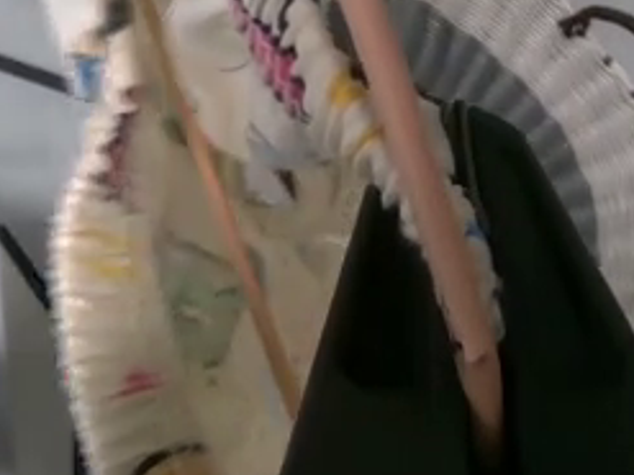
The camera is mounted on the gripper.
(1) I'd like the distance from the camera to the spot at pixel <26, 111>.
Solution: Roughly 104.4 centimeters.
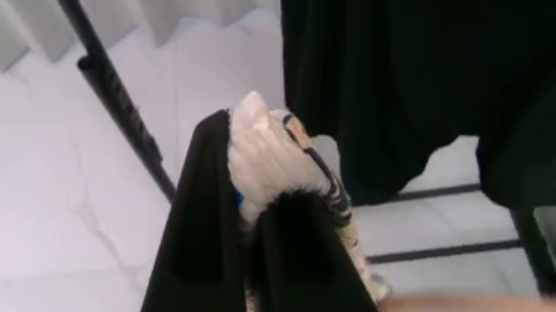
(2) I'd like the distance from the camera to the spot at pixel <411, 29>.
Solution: Roughly 52.6 centimeters.
